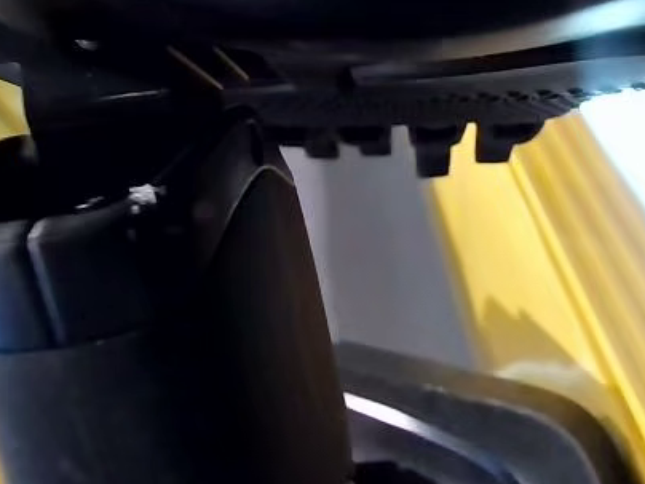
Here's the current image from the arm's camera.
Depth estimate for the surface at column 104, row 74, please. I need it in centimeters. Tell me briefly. From where the picture was taken, the surface at column 104, row 74 is about 6.3cm away.
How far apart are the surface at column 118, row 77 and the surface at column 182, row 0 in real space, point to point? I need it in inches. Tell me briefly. Straight-line distance, the surface at column 118, row 77 to the surface at column 182, row 0: 0.7in.
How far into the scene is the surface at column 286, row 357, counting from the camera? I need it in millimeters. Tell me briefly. The surface at column 286, row 357 lies at roughly 75mm from the camera.
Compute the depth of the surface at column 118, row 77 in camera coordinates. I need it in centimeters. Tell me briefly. The distance from the camera to the surface at column 118, row 77 is 6.3cm.
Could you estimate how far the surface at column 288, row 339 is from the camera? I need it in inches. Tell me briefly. The distance from the camera to the surface at column 288, row 339 is 3.0in.
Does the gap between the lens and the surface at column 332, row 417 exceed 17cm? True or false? false
